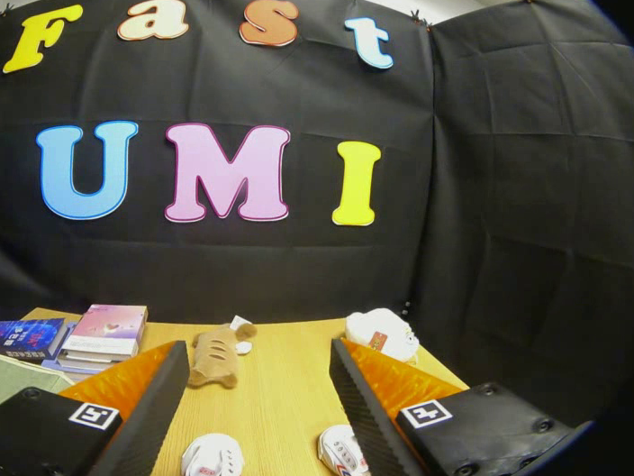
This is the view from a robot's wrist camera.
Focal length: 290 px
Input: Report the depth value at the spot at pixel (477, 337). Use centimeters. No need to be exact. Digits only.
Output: 90
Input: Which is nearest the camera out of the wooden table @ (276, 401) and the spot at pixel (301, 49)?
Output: wooden table @ (276, 401)
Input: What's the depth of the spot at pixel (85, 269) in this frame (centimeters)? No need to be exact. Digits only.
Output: 67
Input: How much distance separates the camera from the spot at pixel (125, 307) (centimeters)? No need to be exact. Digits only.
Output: 61
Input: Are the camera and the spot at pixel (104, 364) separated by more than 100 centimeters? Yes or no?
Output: No
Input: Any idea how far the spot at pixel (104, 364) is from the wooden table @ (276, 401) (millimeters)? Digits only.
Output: 354
